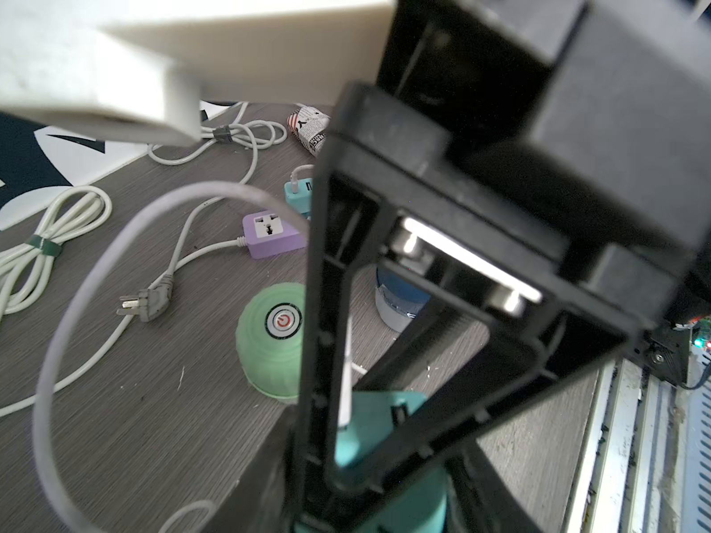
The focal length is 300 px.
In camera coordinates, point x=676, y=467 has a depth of 30.4 centimetres.
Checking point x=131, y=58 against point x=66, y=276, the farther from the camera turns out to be point x=66, y=276.
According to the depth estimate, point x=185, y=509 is 27.1 centimetres from the camera.
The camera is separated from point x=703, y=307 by 32.3 centimetres.
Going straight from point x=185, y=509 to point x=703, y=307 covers 56.1 centimetres.
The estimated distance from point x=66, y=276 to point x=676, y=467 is 71.6 centimetres.
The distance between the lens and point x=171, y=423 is 30.4 centimetres.
